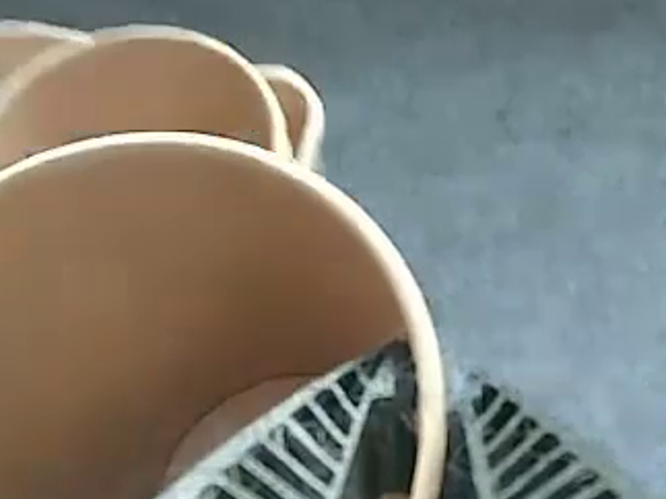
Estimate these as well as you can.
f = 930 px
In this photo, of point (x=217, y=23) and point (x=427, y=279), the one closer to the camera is point (x=427, y=279).
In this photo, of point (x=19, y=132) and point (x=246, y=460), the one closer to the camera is point (x=246, y=460).
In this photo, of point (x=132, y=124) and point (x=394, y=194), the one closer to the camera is point (x=132, y=124).
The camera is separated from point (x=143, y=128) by twenty-seven centimetres.
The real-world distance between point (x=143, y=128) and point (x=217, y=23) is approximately twenty-one centimetres.
